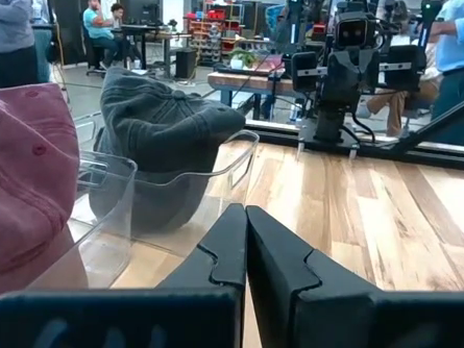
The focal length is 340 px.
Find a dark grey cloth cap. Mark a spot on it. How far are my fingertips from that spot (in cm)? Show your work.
Where the fingertips would meet: at (251, 223), depth ~ 11.0 cm
Dark grey cloth cap: at (168, 126), depth ~ 38.9 cm
Ahead = object depth - fingertip depth = 38.9 - 11.0 = 27.9 cm
Right of the fingertips ~ -7.0 cm
Down from the fingertips ~ -6.3 cm
Straight-line distance = sqrt(ahead**2 + right**2 + down**2) = sqrt(27.9**2 + (-7.0)**2 + (-6.3)**2) = 29.4 cm
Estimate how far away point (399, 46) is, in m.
0.522
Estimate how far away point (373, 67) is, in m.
0.527
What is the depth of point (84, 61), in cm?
433.2
